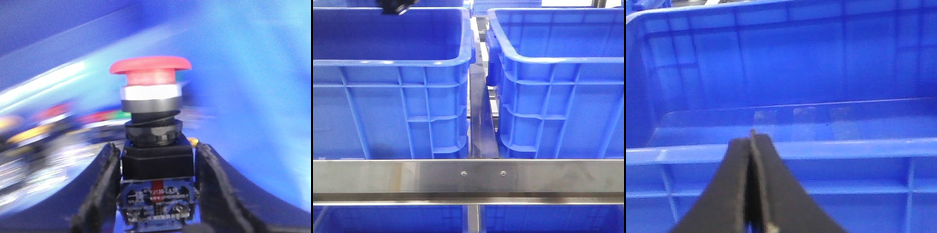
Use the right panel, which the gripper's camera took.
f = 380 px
Q1. Figure out whether the blue box @ [807, 117] lies left or right of the hand.
A1. Right

Q2. What distance along the pointing axis separates the jaws from the blue box @ [807, 117]? No need to be exact.
A2. 364 millimeters

